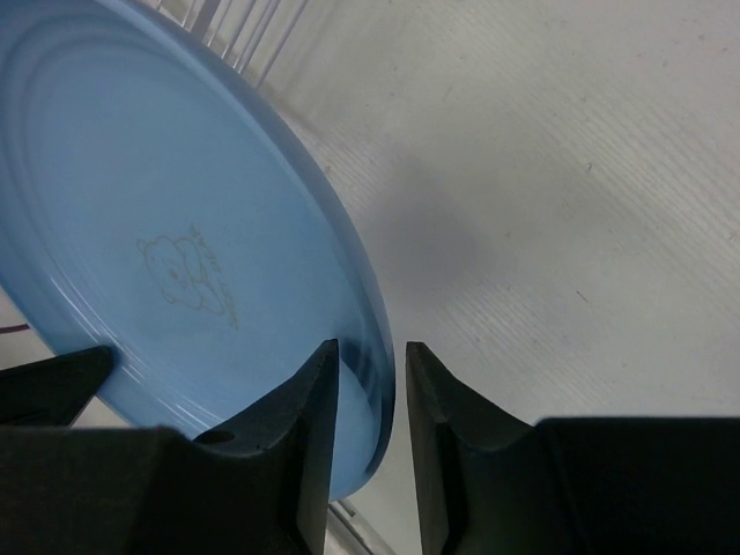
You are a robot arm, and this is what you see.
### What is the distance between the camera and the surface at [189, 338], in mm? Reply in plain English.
The picture puts the surface at [189, 338] at a depth of 201 millimeters.

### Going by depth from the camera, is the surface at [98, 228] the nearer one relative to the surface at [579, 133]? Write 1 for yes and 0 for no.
1

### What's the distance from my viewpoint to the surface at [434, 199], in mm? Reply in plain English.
The surface at [434, 199] lies at roughly 320 millimeters from the camera.

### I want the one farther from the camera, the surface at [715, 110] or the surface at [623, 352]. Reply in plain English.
Between the surface at [715, 110] and the surface at [623, 352], the greater distance from the camera belongs to the surface at [623, 352].

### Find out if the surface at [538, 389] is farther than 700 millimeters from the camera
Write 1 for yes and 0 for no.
0

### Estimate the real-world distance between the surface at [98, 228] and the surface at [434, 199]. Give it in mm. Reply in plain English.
The vector from the surface at [98, 228] to the surface at [434, 199] has a length of 208 millimeters.

